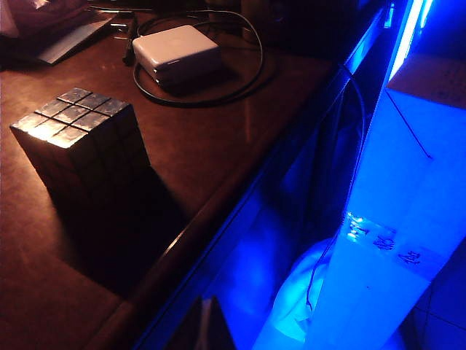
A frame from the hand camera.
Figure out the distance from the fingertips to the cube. ~0.152 meters
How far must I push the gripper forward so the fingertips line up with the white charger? ~0.307 meters
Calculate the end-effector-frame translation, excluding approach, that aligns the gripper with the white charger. left: 0.062 meters, then up: 0.004 meters
